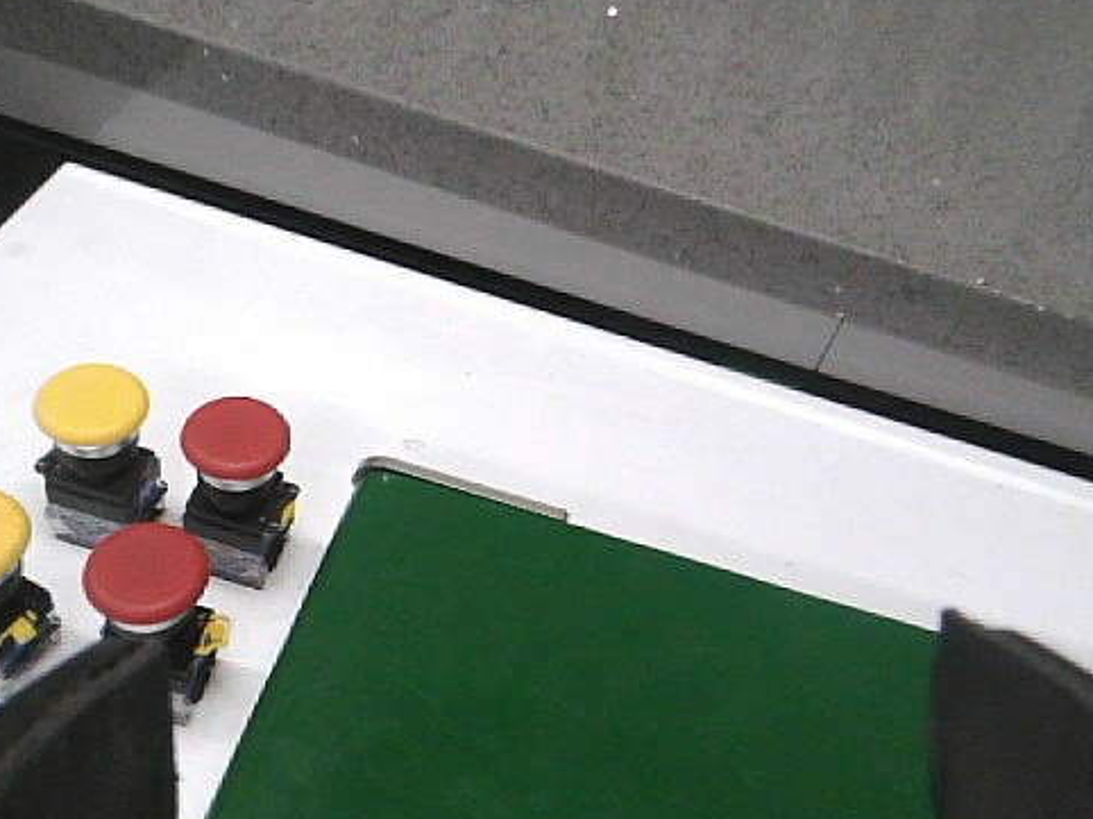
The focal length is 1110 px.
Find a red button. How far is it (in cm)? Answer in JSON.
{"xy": [148, 572], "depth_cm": 35.4}
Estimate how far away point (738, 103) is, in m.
0.575
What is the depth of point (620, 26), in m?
0.604
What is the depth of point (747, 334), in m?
0.573
